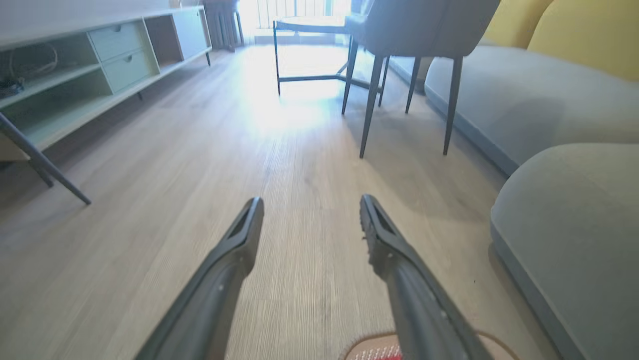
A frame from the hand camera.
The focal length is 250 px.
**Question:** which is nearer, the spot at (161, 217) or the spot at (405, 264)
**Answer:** The spot at (405, 264)

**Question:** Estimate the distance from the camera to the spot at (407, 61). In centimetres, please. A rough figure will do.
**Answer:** 190 cm

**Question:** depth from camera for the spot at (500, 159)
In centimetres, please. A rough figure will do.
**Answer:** 96 cm

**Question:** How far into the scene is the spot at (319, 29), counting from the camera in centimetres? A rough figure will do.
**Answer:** 130 cm

